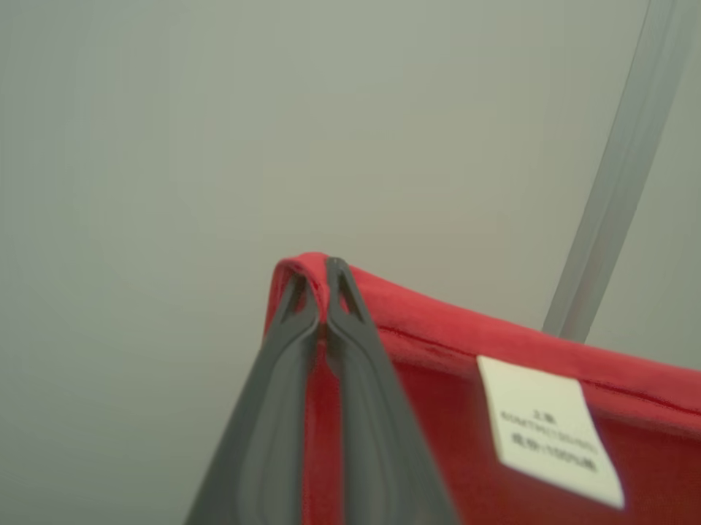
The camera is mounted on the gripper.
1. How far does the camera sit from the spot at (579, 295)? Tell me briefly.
The estimated depth of the spot at (579, 295) from the camera is 18 inches.
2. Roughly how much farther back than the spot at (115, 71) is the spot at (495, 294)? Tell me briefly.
With the spot at (115, 71) set to zero depth, the spot at (495, 294) sits at 5 inches.
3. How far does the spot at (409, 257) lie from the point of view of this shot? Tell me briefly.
The spot at (409, 257) lies at roughly 16 inches from the camera.
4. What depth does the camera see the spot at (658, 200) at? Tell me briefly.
Measured from the camera, the spot at (658, 200) is 17 inches away.
